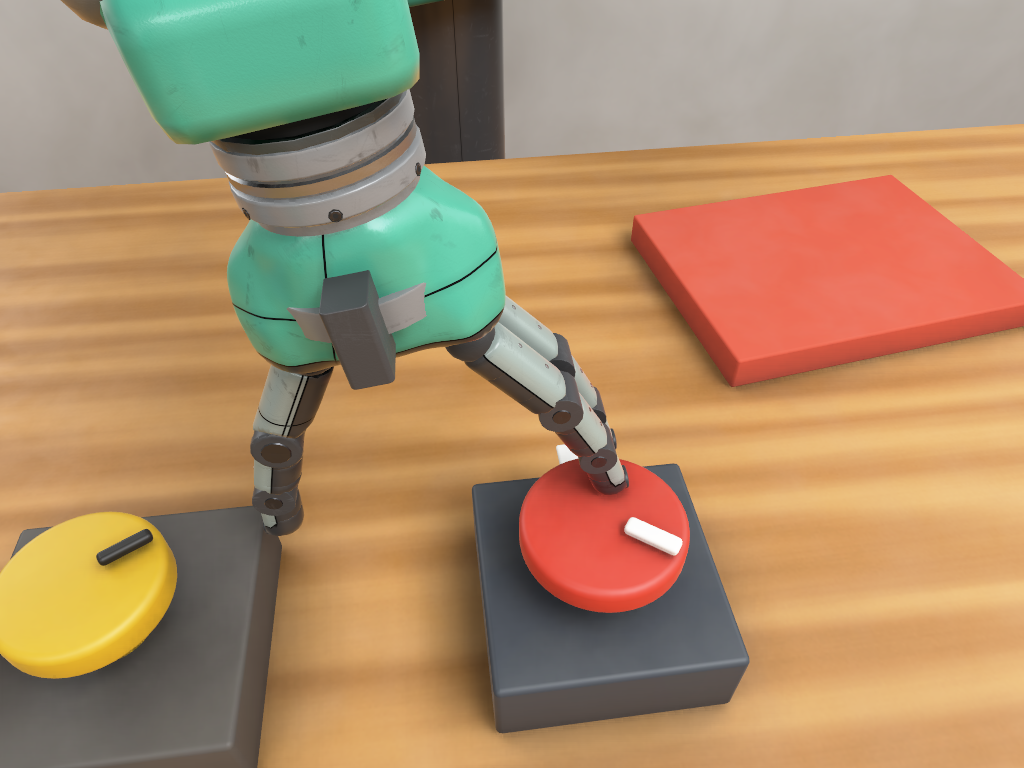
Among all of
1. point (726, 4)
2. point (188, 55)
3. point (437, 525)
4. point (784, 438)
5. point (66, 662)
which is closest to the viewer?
point (188, 55)

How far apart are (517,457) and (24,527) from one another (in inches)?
11.11

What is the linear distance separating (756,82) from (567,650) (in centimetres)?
195.0

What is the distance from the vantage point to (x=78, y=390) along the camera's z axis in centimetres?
48.8

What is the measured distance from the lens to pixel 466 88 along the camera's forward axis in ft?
3.450

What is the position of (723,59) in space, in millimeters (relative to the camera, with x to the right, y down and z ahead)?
(541, -830, 1868)

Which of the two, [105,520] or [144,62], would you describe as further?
[105,520]

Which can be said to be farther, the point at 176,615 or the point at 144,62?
the point at 176,615

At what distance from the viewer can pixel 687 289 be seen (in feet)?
1.711

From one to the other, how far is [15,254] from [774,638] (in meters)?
0.632

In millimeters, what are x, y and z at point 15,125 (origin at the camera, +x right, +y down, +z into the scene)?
(-1199, -624, 1764)

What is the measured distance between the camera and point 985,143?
2.375 ft

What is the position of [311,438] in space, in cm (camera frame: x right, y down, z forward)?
(-12.5, 3.4, 45.7)

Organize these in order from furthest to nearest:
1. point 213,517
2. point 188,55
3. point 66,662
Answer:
point 213,517 > point 66,662 > point 188,55

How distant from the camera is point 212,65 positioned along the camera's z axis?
0.169m

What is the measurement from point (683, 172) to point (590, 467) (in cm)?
46.4

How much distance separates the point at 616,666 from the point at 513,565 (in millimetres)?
65

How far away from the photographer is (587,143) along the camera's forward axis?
6.511 ft

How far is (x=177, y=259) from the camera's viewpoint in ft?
1.947

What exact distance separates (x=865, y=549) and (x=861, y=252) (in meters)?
0.254

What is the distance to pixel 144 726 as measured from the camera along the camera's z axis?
296 mm

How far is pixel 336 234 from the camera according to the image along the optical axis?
0.213 m

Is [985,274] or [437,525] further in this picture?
[985,274]
